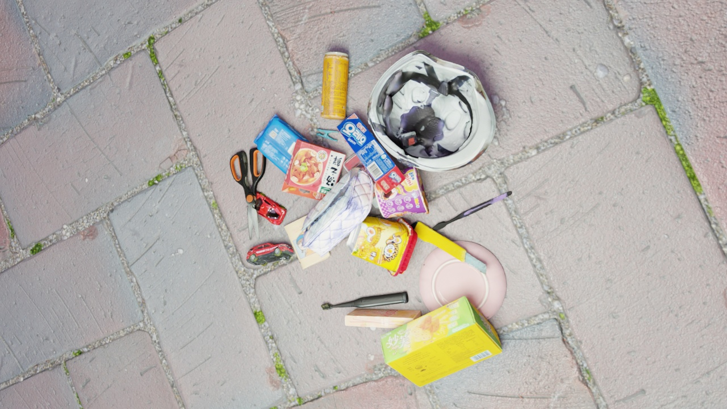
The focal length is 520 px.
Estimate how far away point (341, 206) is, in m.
1.106
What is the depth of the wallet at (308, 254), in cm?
125.2
